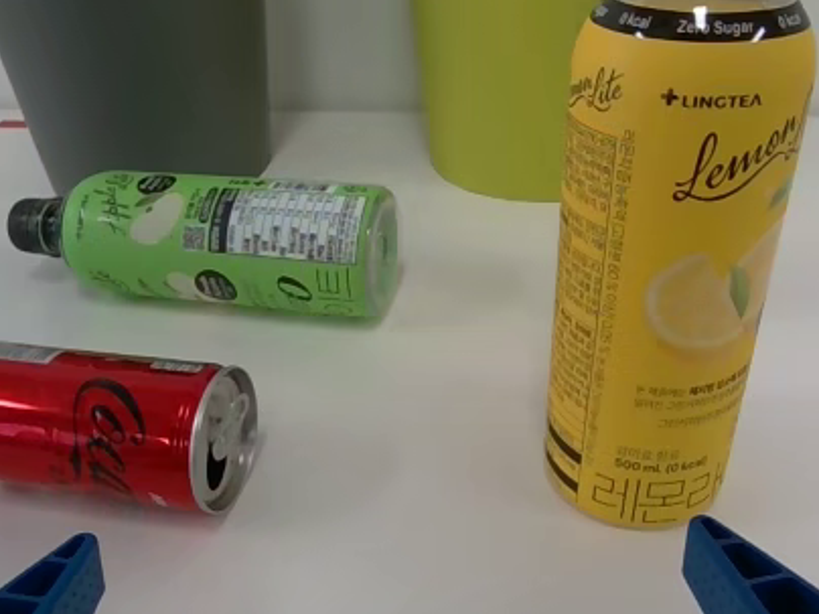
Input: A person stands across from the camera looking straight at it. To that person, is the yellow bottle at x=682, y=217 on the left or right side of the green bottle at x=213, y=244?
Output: Left.
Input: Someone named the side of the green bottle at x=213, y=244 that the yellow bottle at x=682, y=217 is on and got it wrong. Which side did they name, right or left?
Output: Left.
